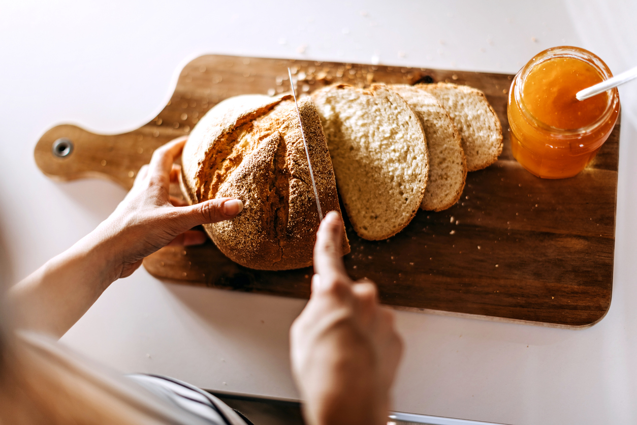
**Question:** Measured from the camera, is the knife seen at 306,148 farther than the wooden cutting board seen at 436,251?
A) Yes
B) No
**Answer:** B) No

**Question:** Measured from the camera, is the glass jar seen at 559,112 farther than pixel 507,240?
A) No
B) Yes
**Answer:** A) No

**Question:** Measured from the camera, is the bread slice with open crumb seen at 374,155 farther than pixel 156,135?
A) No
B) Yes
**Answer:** A) No

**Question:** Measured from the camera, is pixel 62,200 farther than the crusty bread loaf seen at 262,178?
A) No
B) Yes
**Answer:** B) Yes

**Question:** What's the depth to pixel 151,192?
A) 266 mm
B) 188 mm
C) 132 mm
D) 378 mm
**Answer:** D) 378 mm

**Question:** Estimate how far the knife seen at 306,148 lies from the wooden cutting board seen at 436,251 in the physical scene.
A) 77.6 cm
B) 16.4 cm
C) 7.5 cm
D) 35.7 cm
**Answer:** B) 16.4 cm

